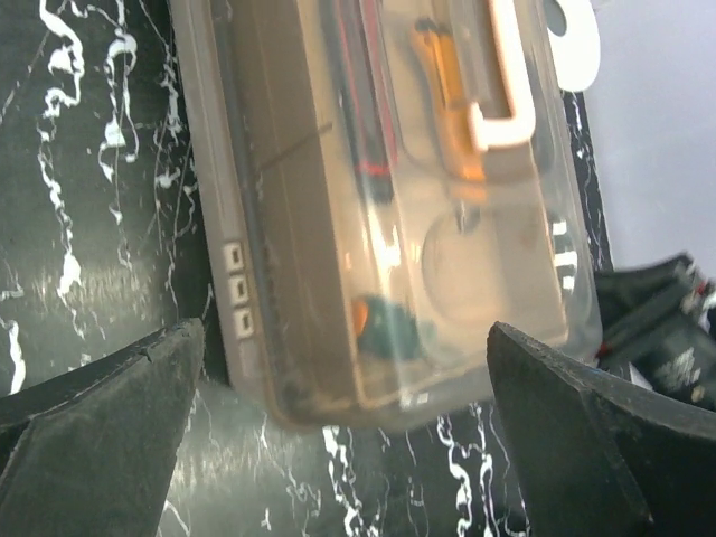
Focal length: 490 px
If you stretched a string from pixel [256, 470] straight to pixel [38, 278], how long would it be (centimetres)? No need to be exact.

22

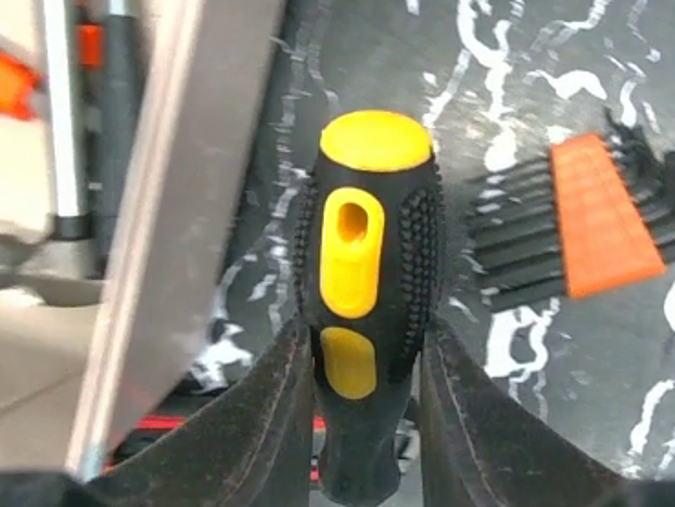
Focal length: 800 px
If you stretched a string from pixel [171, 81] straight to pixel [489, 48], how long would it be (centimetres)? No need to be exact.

13

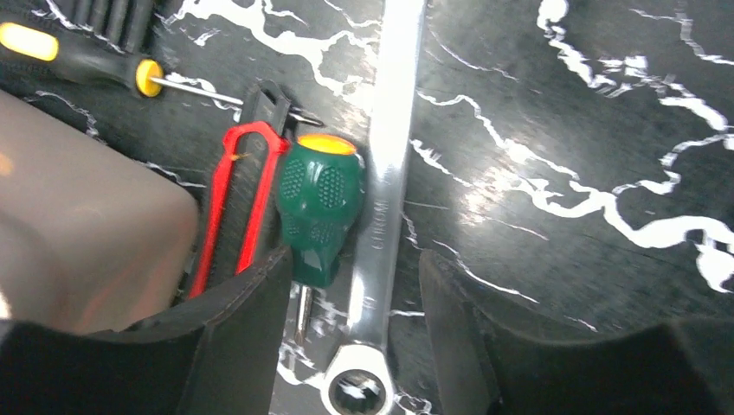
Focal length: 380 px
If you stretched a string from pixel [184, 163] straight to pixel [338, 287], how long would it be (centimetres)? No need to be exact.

9

